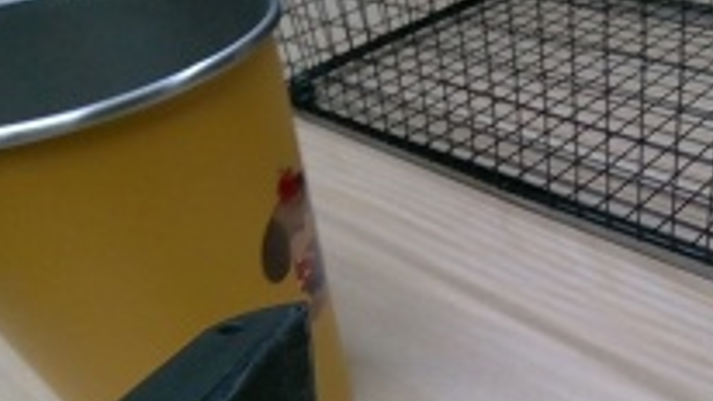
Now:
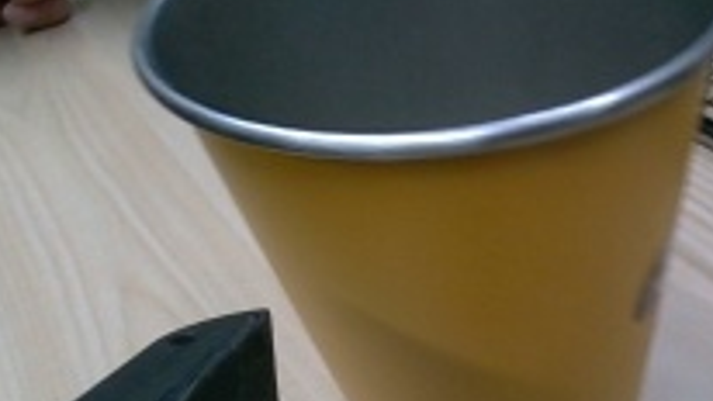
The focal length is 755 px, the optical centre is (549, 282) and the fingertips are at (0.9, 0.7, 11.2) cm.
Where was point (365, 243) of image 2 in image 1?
out of view
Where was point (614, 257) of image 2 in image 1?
[223, 216]
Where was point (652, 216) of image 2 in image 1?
[258, 177]
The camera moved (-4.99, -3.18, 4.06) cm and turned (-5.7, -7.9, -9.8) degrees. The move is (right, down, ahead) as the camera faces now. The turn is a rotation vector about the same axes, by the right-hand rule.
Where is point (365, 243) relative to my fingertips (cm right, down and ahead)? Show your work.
Same point in image 1: out of view, so can't triangulate
Depth ≈ 9.3 cm
Right of the camera = (x - centre x) · depth / focal length = (365 - 549) · 9.3 / 755 = -2.3 cm
Down from the camera = (y - centre y) · depth / focal length = (243 - 282) · 9.3 / 755 = -0.5 cm
From the fingertips = (right, down, depth) - fingertips = (-2.3, -0.5, 9.3) - (0.9, 0.7, 11.2) = (-3.2, -1.2, -1.9) cm
Between the fingers? maybe
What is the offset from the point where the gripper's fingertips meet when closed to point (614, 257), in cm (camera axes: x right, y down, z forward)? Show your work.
Same point in image 1: (223, 216)
Lens distortion: small
With the camera's turn undone = (223, 216) rotated by (5.7, 7.9, 9.8) degrees = (357, 100)
Disparity in x = 357 - 614 = -257 px
Pixels from centre = 357 - 549 = -192 px
Depth = (focal length · move right - pixels from centre · move ahead) / disparity = (755 · (-4.99) - (-192) · 4.06) / (-257) = (-3767.45 - (-779.52)) / (-257) = -2987.93 / (-257) = 11.6 cm
Right of the camera = (x - centre x) · depth / focal length = (614 - 549) · 11.6 / 755 = 1.0 cm
Down from the camera = (y - centre y) · depth / focal length = (257 - 282) · 11.6 / 755 = -0.4 cm
From the fingertips = (right, down, depth) - fingertips = (1.0, -0.4, 11.6) - (0.9, 0.7, 11.2) = (0.1, -1.1, 0.4) cm
Between the fingers? maybe
